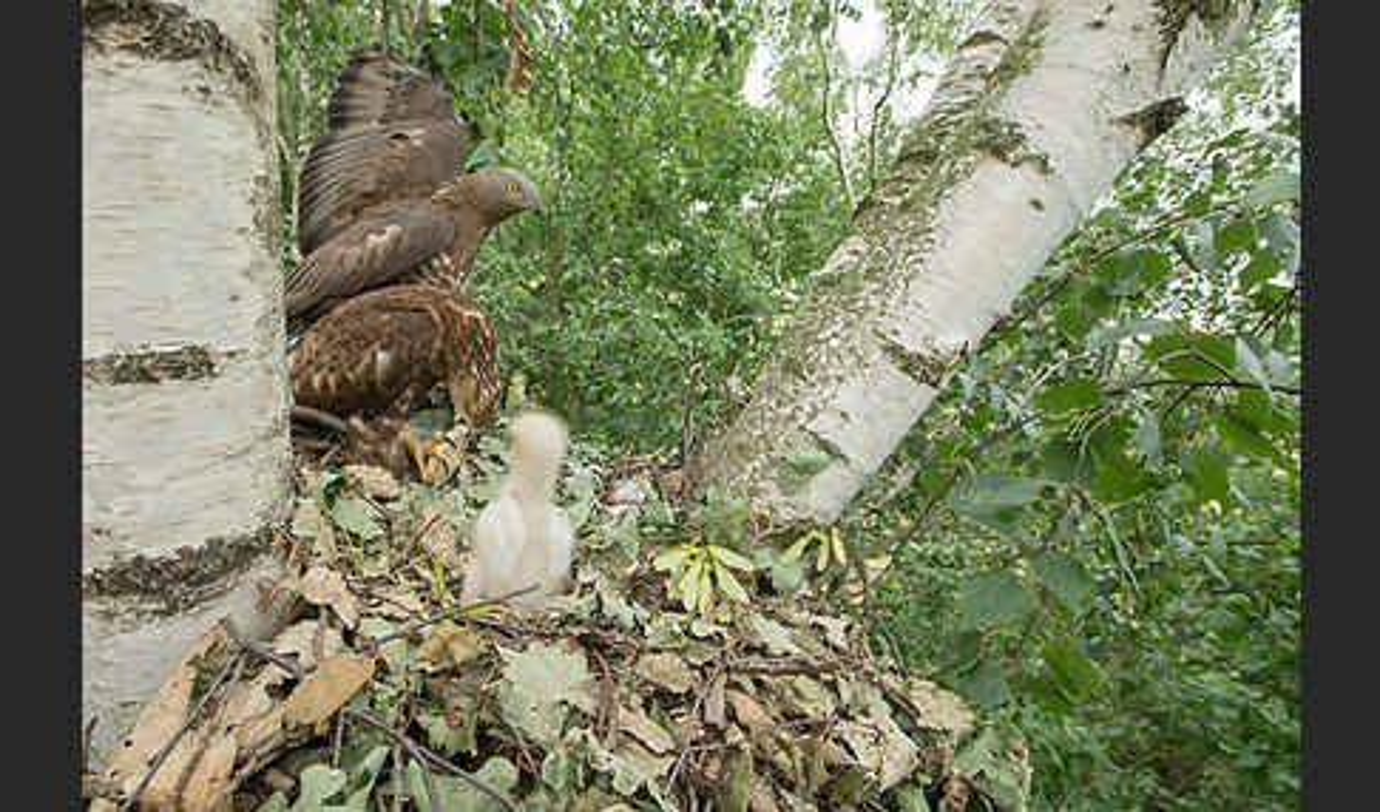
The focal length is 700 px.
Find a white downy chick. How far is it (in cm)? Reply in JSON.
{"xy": [523, 520], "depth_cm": 67.9}
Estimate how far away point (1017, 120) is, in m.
0.699
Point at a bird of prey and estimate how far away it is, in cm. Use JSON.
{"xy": [410, 239], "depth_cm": 103.5}
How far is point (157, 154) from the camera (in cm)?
44.2
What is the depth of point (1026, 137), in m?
0.694
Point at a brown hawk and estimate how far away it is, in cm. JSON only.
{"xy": [396, 367], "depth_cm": 90.9}
